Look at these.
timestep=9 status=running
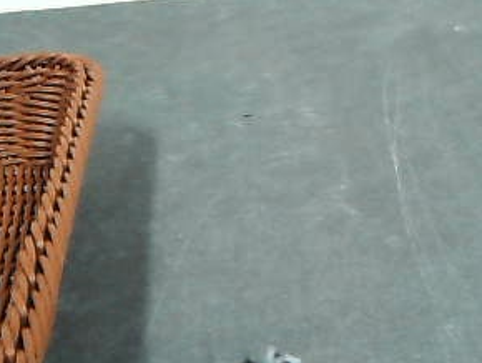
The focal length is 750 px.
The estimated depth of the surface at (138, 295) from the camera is 33.8 centimetres.
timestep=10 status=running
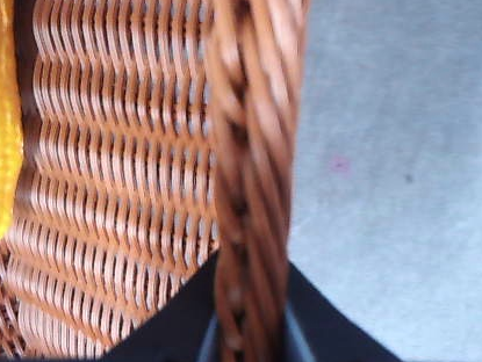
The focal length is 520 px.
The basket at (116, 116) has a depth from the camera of 19.4 centimetres.
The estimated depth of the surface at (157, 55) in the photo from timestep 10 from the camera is 17.9 centimetres.
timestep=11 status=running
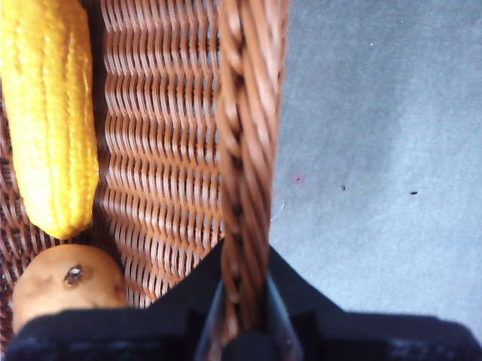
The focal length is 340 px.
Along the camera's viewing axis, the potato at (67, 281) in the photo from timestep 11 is 18.2 centimetres out.
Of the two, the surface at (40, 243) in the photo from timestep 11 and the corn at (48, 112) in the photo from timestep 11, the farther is the surface at (40, 243) in the photo from timestep 11.
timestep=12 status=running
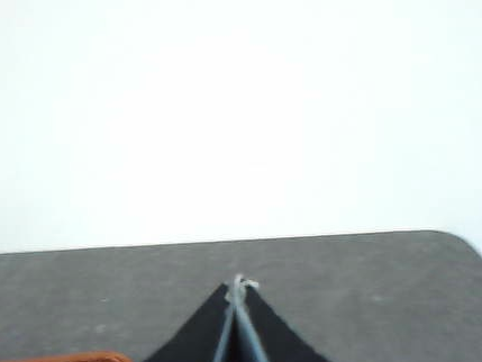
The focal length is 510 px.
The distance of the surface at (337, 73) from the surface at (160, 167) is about 28.1 centimetres.
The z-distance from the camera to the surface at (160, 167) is 73.0 centimetres.
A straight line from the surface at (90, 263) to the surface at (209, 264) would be 17.5 centimetres long.
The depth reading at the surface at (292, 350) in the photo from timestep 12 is 9.2 centimetres.
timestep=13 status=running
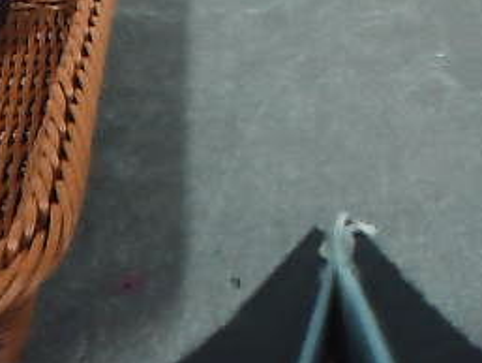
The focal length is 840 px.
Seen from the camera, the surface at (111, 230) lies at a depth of 32.1 centimetres.
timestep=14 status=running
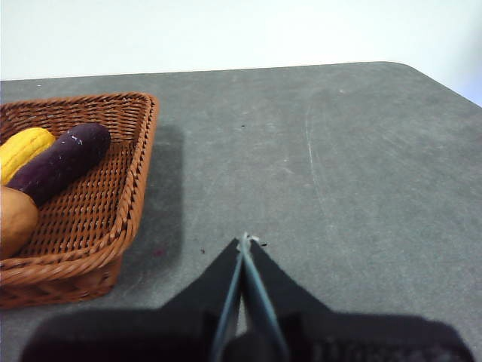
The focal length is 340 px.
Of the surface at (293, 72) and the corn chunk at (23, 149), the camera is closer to the corn chunk at (23, 149).
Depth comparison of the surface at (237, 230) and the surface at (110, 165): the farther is the surface at (110, 165).
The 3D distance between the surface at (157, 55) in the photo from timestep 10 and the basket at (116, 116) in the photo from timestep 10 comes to 3.0 centimetres.
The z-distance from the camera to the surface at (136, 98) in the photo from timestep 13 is 38.6 centimetres.
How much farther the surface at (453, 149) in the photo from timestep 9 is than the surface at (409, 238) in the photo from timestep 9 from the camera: 7.3 centimetres.
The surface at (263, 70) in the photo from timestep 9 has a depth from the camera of 55.4 centimetres.
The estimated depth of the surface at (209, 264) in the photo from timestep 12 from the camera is 73.7 centimetres.
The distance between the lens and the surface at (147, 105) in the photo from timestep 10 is 18.5 centimetres.
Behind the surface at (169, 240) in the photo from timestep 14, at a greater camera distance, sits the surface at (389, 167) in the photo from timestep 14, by 9.1 centimetres.
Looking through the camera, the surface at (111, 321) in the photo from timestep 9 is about 32.3 centimetres away.
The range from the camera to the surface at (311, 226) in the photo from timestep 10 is 29.3 centimetres.
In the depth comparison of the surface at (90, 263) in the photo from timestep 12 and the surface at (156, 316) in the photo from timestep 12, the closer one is the surface at (156, 316) in the photo from timestep 12.
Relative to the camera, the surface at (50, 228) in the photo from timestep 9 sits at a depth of 27.7 centimetres.
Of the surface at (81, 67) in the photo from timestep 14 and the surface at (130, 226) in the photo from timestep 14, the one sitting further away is the surface at (81, 67) in the photo from timestep 14.
